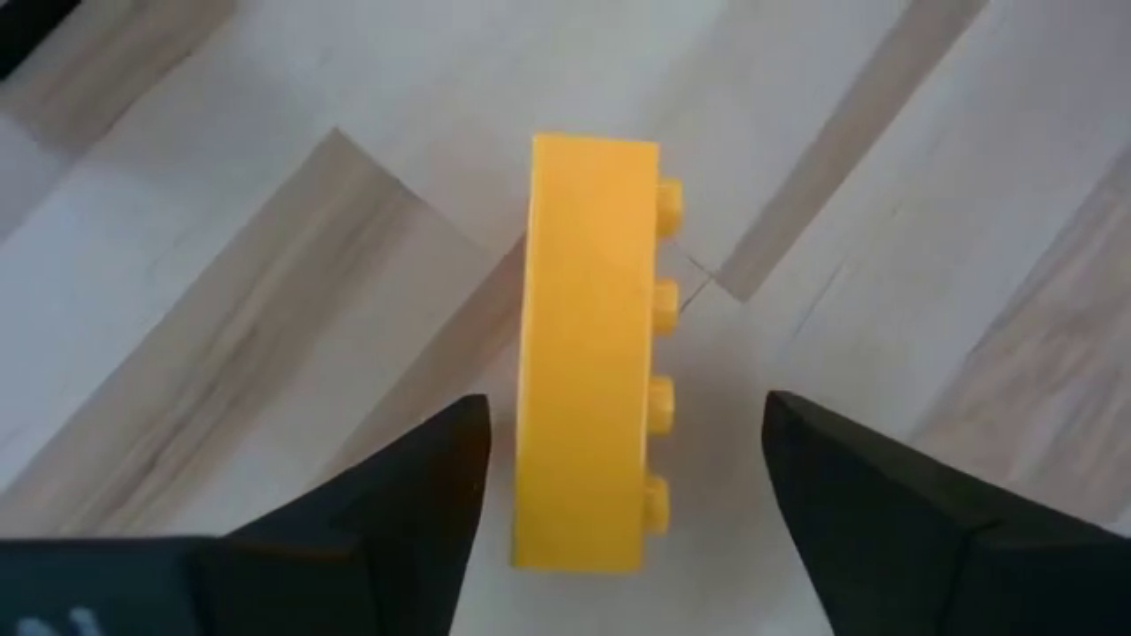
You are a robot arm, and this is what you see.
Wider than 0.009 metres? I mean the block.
Yep.
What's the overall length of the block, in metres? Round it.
Approximately 0.06 metres.
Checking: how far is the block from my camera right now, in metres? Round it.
Approximately 0.08 metres.
